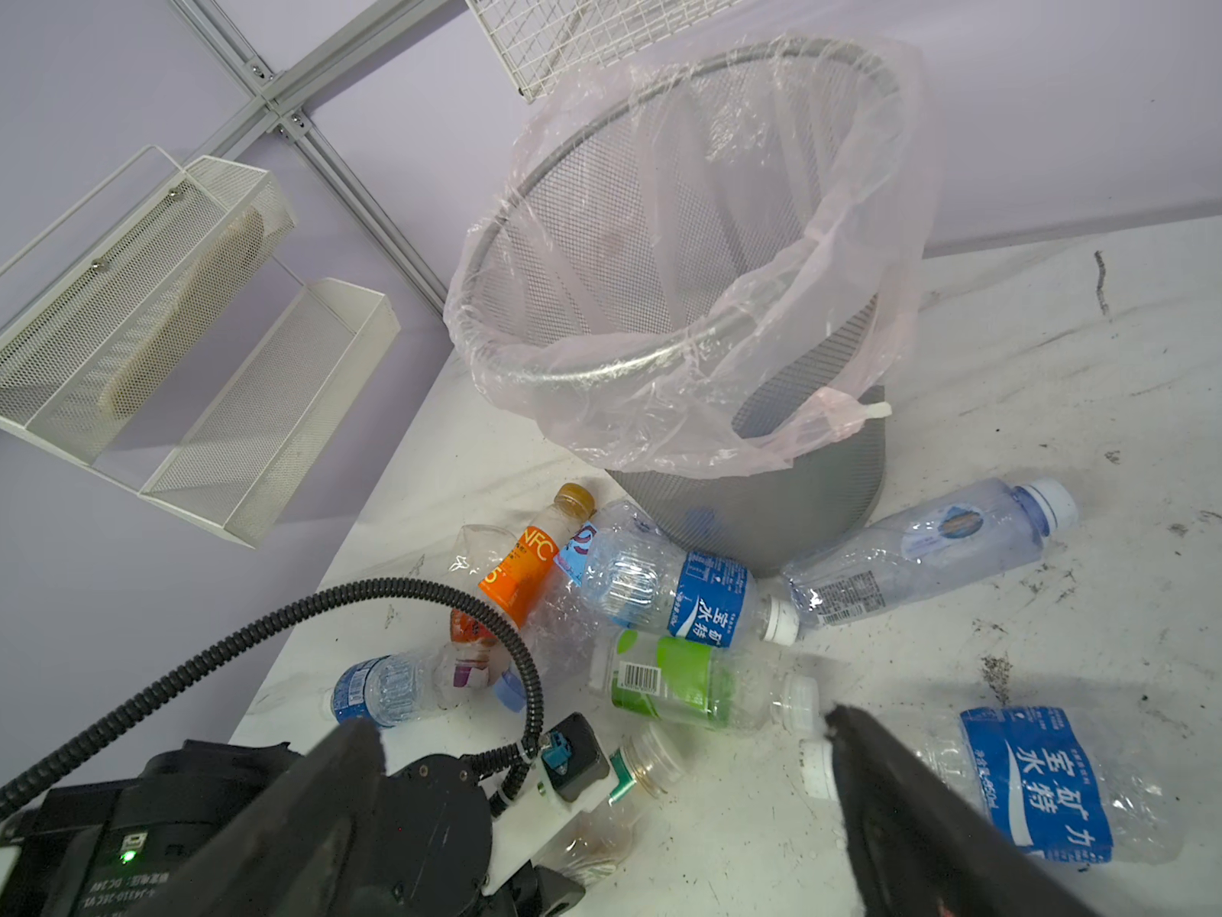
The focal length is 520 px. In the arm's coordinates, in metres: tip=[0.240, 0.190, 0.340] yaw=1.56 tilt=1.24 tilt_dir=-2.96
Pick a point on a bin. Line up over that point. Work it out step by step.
Bin: at (745, 510)
Where the gripper would land: (852, 868)
Offset right in the picture ~ 0.004 m
Offset up in the picture ~ 0.168 m
Picture right, in the arm's axes = (cos(yaw), sin(yaw)) = (cos(1.56), sin(1.56)) = (0.011, 1.000)
Picture up, in the arm's axes = (-sin(yaw), cos(yaw)) = (-1.000, 0.011)
Move = offset right * picture right + offset up * picture up = 0.004 * (0.011, 1.000) + 0.168 * (-1.000, 0.011) = (-0.168, 0.006) m
Target = tip + move = (0.240, 0.190) + (-0.168, 0.006) = (0.072, 0.196) m
Length of the move = sqrt((-0.168)**2 + 0.006**2) = 0.168 m
Already lined up (within 0.02 m)? 0.168 >= 0.02, so no
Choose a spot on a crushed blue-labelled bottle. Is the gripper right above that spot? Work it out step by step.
Crushed blue-labelled bottle: at (1032, 792)
Where the gripper would land: (852, 868)
Offset right in the picture ~ 0.099 m
Offset up in the picture ~ 0.020 m
Picture right, in the arm's axes = (cos(yaw), sin(yaw)) = (cos(1.56), sin(1.56)) = (0.011, 1.000)
Picture up, in the arm's axes = (-sin(yaw), cos(yaw)) = (-1.000, 0.011)
Move = offset right * picture right + offset up * picture up = 0.099 * (0.011, 1.000) + 0.020 * (-1.000, 0.011) = (-0.019, 0.099) m
Target = tip + move = (0.240, 0.190) + (-0.019, 0.099) = (0.221, 0.289) m
Length of the move = sqrt((-0.019)**2 + 0.099**2) = 0.101 m
Lined up (within 0.02 m)? 0.101 >= 0.02, so no
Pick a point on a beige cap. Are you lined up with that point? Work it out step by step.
Beige cap: at (646, 766)
Where the gripper would land: (852, 868)
Offset right in the picture ~ -0.116 m
Offset up in the picture ~ 0.057 m
Picture right, in the arm's axes = (cos(yaw), sin(yaw)) = (cos(1.56), sin(1.56)) = (0.011, 1.000)
Picture up, in the arm's axes = (-sin(yaw), cos(yaw)) = (-1.000, 0.011)
Move = offset right * picture right + offset up * picture up = -0.116 * (0.011, 1.000) + 0.057 * (-1.000, 0.011) = (-0.058, -0.115) m
Target = tip + move = (0.240, 0.190) + (-0.058, -0.115) = (0.182, 0.075) m
Length of the move = sqrt((-0.058)**2 + (-0.115)**2) = 0.129 m
Lined up (within 0.02 m)? 0.129 >= 0.02, so no
